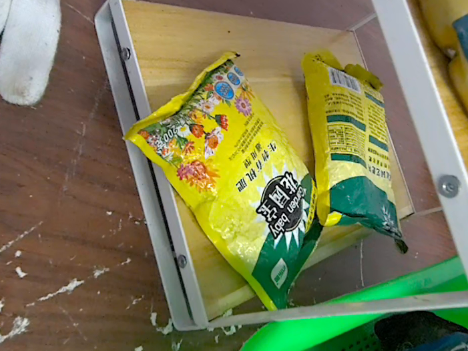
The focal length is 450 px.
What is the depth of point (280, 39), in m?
0.397
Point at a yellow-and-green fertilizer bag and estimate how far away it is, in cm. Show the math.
Pixel: (225, 155)
Edge pixels: (179, 94), (310, 253)
Apparent span = sqrt((310 - 179)**2 + (253 - 94)**2) = 206 px
Real span ~ 13.6 cm
Depth = focal length * real span / apparent span = 450 * 13.6 / 206 = 29.7 cm
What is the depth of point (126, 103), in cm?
29.8
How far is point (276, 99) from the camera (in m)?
0.366
